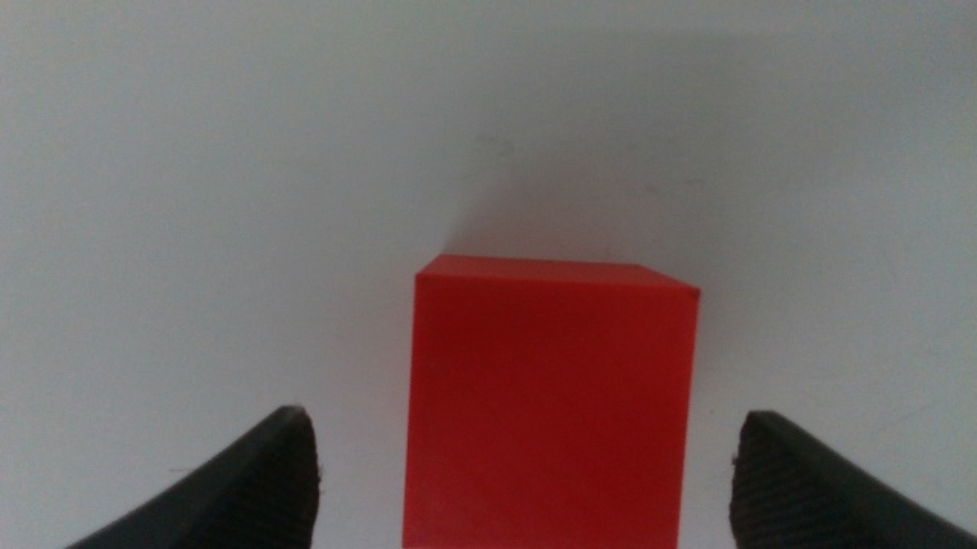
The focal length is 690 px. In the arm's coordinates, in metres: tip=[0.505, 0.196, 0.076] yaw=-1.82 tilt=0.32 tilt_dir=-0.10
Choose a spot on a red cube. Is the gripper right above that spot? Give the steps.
Red cube: at (554, 340)
Where the gripper would land: (527, 441)
Gap right in the picture: about 0.005 m
Gap up in the picture: about 0.019 m
Picture right, in the arm's axes = (cos(yaw), sin(yaw)) = (cos(-1.82), sin(-1.82)) = (-0.247, -0.969)
Picture up, in the arm's axes = (-sin(yaw), cos(yaw)) = (0.969, -0.247)
Move = gap right * picture right + gap up * picture up = 0.005 * (-0.247, -0.969) + 0.019 * (0.969, -0.247) = (0.017, -0.010) m
Goal = tip + move = (0.505, 0.196) + (0.017, -0.010) = (0.522, 0.186) m
Length of the move = sqrt(0.017^2 + (-0.010)^2) = 0.01972 m
Lined up (within 0.02 m)? 0.01972 < 0.02, so yes
